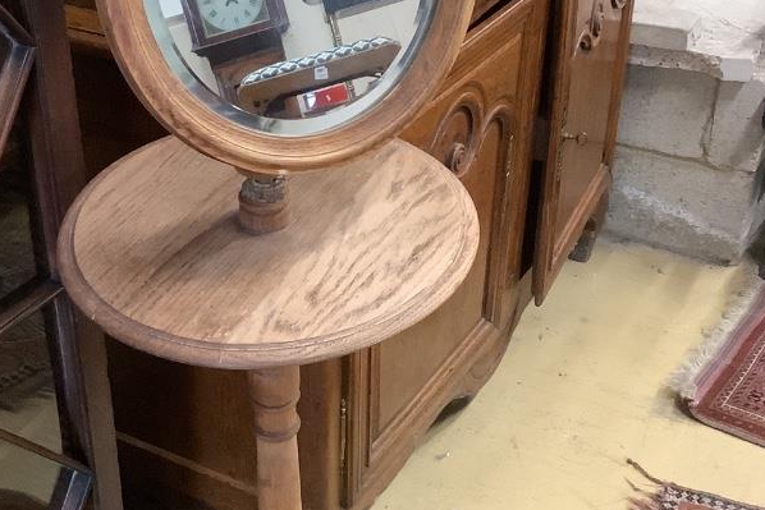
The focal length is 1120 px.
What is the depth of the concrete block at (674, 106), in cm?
201.4
